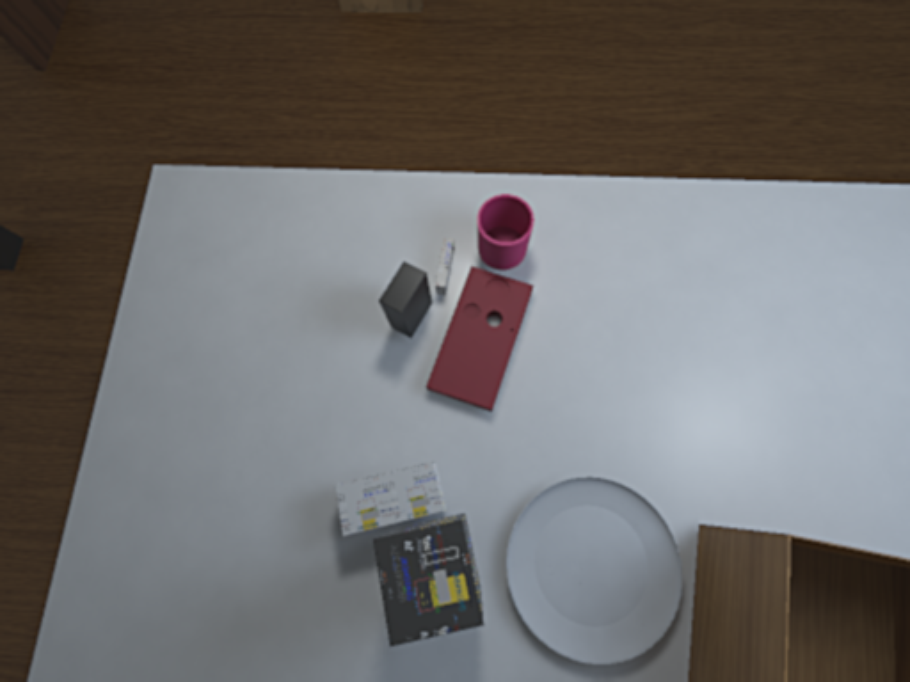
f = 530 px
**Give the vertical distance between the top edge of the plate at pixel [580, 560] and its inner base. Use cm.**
1.7 centimeters

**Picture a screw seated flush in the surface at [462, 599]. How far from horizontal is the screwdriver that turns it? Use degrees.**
90 deg

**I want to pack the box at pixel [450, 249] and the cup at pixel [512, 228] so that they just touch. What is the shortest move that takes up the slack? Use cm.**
3.3 centimeters

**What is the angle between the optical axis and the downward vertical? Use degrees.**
17 deg

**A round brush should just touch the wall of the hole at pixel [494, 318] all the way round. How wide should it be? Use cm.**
2.3 centimeters

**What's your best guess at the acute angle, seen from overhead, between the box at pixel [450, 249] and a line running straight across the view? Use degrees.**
81 deg

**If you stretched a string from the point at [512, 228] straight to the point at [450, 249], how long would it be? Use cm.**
10.6 centimeters

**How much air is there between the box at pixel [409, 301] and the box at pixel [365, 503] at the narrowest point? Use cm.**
17.6 centimeters

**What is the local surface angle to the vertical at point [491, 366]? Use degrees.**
90 deg

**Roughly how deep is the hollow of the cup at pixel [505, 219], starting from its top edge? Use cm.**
8.0 centimeters

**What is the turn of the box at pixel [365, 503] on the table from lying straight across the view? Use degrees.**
13 deg

